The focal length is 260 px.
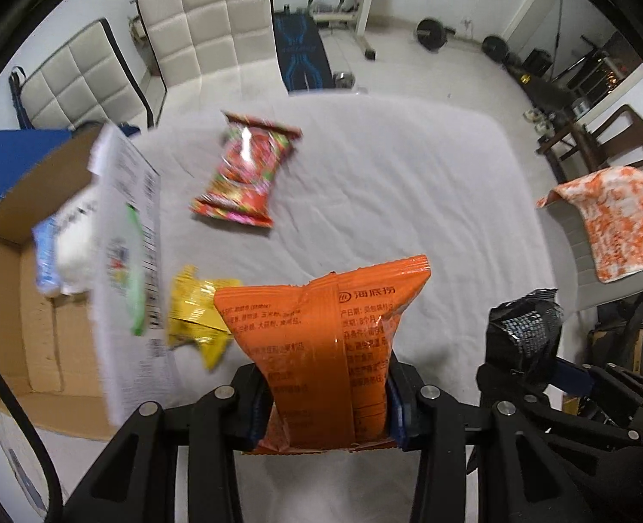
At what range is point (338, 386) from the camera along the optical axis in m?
0.073

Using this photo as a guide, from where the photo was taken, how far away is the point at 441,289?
0.854 feet

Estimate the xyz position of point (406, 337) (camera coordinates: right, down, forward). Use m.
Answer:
(0.086, 0.077, 0.249)

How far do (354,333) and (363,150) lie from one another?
0.854 feet

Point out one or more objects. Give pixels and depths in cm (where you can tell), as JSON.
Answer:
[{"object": "white table", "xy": [409, 188], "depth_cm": 28.0}, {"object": "open cardboard box", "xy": [27, 325]}, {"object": "orange packet", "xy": [324, 351], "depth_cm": 7.4}]

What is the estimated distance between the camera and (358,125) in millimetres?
291

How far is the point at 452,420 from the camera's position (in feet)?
0.190

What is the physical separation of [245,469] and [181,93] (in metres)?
0.966

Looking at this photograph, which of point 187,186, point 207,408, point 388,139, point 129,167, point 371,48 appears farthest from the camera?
point 371,48

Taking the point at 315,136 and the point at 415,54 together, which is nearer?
the point at 315,136

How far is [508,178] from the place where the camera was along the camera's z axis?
11.95 inches

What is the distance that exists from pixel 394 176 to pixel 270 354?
25.9 centimetres

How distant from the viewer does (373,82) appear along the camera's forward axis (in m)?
1.228

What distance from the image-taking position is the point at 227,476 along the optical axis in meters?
0.043

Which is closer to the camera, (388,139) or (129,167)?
(129,167)

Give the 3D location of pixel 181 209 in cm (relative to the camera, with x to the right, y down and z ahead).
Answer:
(-15.3, -5.7, 25.6)

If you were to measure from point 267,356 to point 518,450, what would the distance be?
8.5 cm

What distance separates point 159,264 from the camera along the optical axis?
0.236 metres
